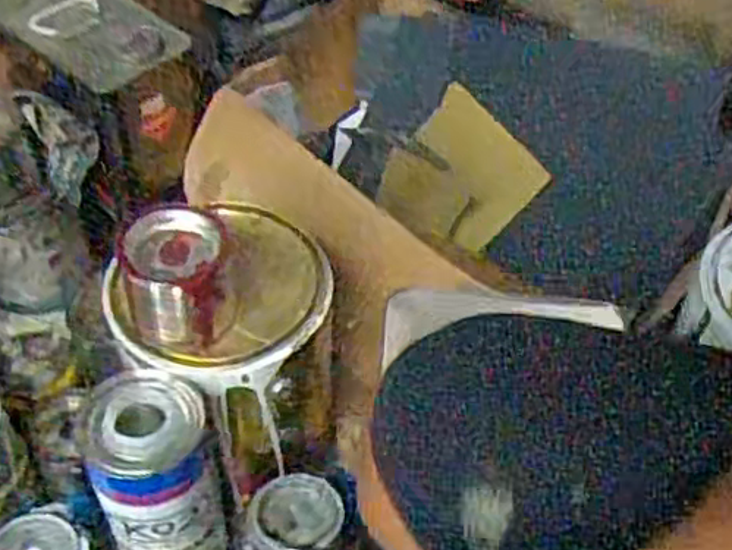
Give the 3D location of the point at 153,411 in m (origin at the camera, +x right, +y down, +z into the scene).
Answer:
(-0.143, 0.092, 0.623)

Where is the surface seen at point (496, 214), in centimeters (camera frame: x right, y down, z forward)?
(13.9, -6.3, 96.6)

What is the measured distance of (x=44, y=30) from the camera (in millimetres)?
796

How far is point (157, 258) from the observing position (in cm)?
64.0

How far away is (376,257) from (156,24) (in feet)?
0.904

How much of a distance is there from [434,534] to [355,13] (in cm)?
74.4

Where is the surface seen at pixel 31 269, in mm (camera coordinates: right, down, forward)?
(-304, -4, 859)

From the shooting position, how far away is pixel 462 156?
91.9cm

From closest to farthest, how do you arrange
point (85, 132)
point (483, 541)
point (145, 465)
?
point (483, 541)
point (145, 465)
point (85, 132)

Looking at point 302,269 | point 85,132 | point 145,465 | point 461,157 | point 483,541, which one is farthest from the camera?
point 461,157

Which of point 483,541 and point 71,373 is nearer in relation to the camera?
point 483,541

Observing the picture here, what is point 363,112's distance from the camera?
99.7 centimetres

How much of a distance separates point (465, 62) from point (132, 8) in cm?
33.0

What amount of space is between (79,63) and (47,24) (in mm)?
52

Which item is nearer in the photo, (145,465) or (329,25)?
(145,465)

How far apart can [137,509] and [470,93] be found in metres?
0.551

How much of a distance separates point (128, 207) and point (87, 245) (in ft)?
0.184

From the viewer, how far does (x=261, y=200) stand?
0.811 m

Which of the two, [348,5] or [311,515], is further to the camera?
[348,5]

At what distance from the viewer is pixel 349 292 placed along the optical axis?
2.652 feet

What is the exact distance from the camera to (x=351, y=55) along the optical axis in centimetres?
100.2

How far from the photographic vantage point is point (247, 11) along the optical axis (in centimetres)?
104.4

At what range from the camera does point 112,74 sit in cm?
77.2
